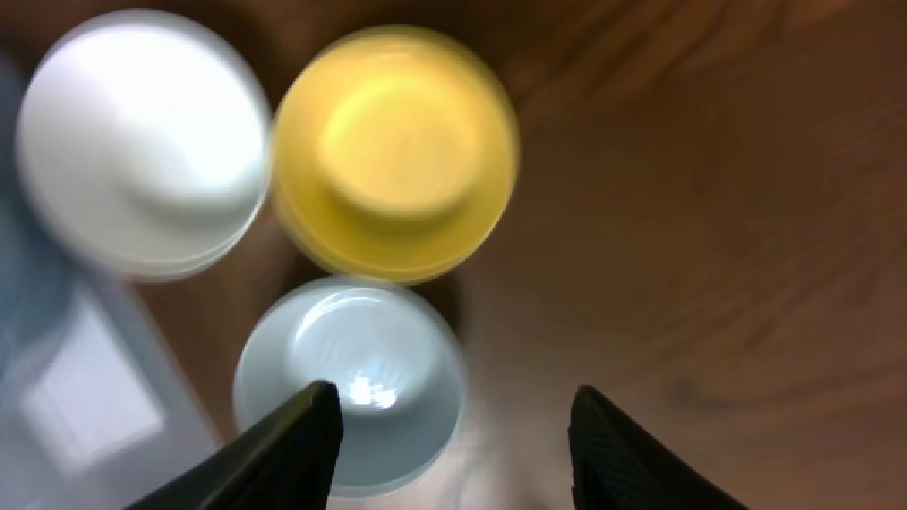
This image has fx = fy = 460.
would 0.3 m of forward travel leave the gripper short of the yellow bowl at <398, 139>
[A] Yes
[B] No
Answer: [B] No
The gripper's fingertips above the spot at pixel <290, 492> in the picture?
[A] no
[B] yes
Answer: [B] yes
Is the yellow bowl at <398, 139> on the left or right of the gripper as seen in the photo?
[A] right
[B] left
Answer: [B] left
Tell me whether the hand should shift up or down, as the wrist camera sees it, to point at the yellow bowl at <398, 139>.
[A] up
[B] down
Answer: [A] up
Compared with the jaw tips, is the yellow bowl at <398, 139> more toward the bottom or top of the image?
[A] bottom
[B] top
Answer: [B] top
